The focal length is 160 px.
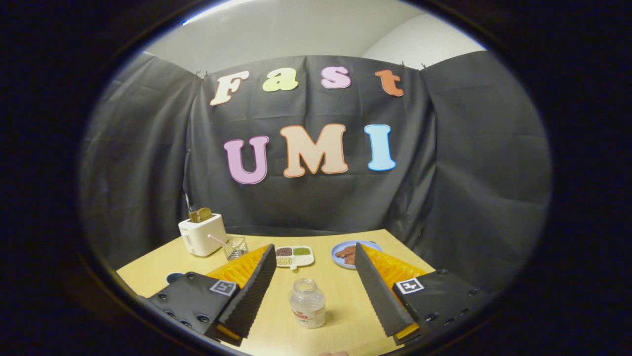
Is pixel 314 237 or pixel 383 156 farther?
pixel 383 156

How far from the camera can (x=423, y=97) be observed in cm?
72.9

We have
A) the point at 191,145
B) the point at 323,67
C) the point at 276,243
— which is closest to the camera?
the point at 276,243

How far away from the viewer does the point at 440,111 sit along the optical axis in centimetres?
68.2

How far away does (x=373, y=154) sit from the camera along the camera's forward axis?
83.9cm

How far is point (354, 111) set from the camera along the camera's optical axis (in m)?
0.814

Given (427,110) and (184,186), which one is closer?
(427,110)

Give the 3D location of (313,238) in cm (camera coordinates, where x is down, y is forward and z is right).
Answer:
(29.6, 73.4, -3.0)

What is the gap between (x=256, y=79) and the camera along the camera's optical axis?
2.653 feet

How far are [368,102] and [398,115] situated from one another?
0.199 meters

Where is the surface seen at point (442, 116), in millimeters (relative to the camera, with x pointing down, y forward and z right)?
(-470, 682, 740)

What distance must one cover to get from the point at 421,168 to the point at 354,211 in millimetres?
494

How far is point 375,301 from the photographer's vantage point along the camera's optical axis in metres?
0.074

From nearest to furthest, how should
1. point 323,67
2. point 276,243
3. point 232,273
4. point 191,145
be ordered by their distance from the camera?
point 232,273
point 276,243
point 323,67
point 191,145

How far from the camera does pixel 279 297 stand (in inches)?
12.99

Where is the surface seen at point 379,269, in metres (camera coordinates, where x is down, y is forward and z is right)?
(0.070, 0.096, 0.043)

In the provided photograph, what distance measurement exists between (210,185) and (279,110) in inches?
28.80

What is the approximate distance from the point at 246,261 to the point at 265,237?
71.9cm

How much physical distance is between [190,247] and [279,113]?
36.03 inches

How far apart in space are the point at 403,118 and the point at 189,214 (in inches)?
49.79

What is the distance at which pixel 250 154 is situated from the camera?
0.892m

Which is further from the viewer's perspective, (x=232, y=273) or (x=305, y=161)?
(x=305, y=161)

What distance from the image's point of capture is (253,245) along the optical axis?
65.7 centimetres
